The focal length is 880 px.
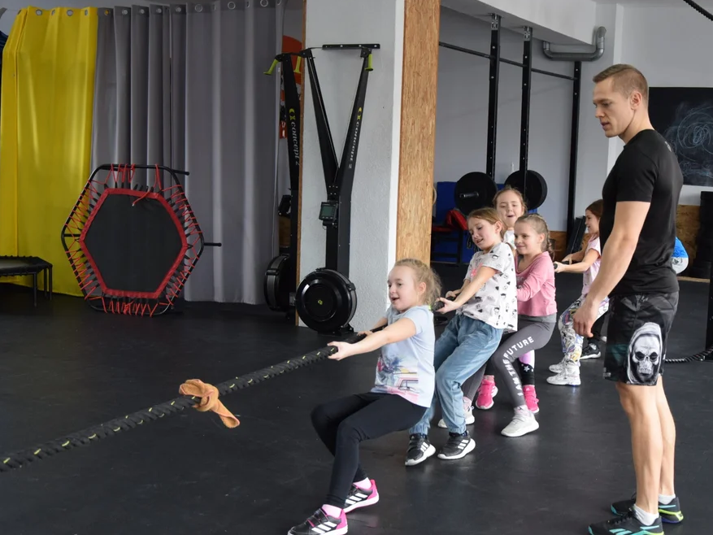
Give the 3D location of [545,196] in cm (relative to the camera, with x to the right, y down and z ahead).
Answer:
(185, -70, 865)

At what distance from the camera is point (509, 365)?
379cm

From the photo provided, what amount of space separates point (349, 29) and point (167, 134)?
1.98 metres

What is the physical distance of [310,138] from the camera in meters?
5.94

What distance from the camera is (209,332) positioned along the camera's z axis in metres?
5.84

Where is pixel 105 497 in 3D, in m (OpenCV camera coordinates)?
(-0.84, 0.77, 2.99)

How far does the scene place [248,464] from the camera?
10.9 ft

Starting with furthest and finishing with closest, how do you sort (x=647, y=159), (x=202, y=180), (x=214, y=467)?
(x=202, y=180) > (x=214, y=467) > (x=647, y=159)

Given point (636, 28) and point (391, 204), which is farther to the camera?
point (636, 28)

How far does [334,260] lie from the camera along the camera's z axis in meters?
5.73

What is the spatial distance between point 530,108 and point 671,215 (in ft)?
25.7

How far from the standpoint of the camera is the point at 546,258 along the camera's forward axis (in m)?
3.94

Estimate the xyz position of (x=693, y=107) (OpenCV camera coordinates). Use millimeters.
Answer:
(3641, -1725, 9448)

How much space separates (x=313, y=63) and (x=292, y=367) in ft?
11.6

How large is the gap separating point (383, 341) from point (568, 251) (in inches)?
303

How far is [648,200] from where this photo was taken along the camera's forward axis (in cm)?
250

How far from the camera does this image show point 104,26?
713 cm

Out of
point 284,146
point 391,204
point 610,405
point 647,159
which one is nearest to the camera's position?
point 647,159

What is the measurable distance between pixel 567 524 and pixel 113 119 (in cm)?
552

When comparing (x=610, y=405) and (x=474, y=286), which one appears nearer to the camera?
(x=474, y=286)

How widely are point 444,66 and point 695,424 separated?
24.3 feet

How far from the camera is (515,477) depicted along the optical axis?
3.22 meters

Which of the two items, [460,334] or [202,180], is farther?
[202,180]
